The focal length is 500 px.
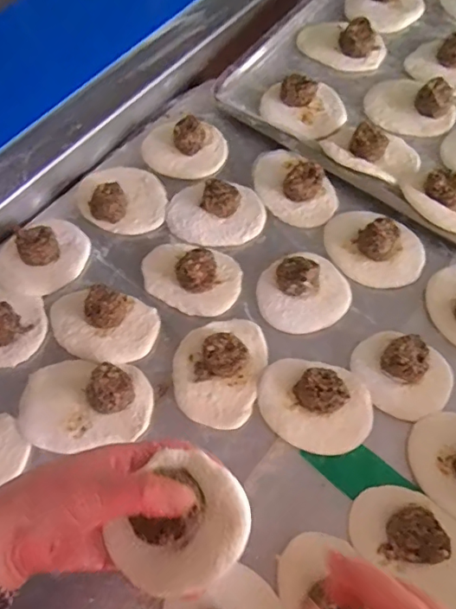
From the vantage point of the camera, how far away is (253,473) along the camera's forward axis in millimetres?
424

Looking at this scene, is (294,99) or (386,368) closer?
(386,368)

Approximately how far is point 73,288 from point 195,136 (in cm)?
23.2

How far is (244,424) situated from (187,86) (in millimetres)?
454

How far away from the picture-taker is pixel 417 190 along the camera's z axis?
0.54m

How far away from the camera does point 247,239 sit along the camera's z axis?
542 millimetres

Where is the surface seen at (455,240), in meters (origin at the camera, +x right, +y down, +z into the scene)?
(0.229, -0.064, 0.519)

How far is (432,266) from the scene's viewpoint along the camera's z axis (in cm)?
51.9

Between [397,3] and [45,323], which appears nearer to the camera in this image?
[45,323]

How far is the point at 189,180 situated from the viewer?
58.4 cm

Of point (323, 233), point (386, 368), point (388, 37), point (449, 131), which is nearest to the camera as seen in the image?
point (386, 368)

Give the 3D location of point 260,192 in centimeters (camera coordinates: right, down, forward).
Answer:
(3.6, -12.6, 57.0)

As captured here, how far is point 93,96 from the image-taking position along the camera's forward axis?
1.991 ft

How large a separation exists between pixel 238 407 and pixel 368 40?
50.0 centimetres

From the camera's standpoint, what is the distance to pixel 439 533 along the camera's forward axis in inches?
14.57

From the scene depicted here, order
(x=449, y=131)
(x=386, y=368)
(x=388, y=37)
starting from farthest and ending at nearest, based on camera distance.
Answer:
(x=388, y=37) → (x=449, y=131) → (x=386, y=368)

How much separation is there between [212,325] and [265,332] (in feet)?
0.17

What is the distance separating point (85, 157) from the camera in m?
0.58

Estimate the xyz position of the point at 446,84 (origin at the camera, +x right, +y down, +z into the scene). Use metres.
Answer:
(0.251, -0.254, 0.598)

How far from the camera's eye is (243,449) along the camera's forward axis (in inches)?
16.99

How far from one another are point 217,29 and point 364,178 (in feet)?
1.00

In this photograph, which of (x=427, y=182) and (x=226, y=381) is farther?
(x=427, y=182)

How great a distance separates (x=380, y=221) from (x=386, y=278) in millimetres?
58
